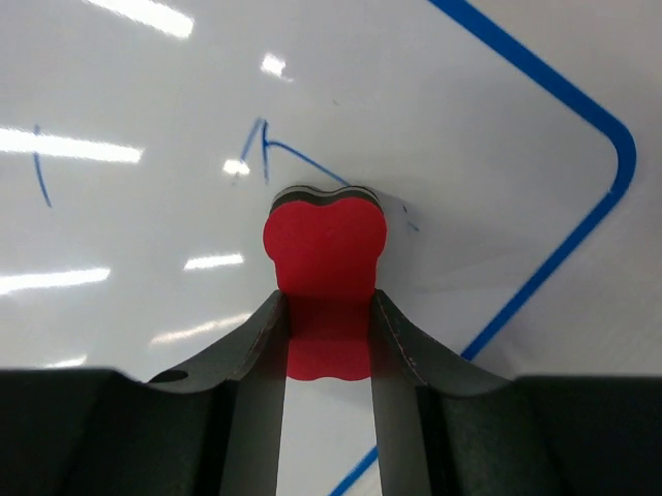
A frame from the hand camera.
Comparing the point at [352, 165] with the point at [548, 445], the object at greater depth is the point at [352, 165].
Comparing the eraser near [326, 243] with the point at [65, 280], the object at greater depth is the point at [65, 280].
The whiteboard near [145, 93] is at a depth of 138 millimetres.
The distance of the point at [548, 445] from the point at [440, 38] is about 127 millimetres.
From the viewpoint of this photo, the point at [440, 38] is 127 millimetres away.
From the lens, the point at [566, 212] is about 145 millimetres away.
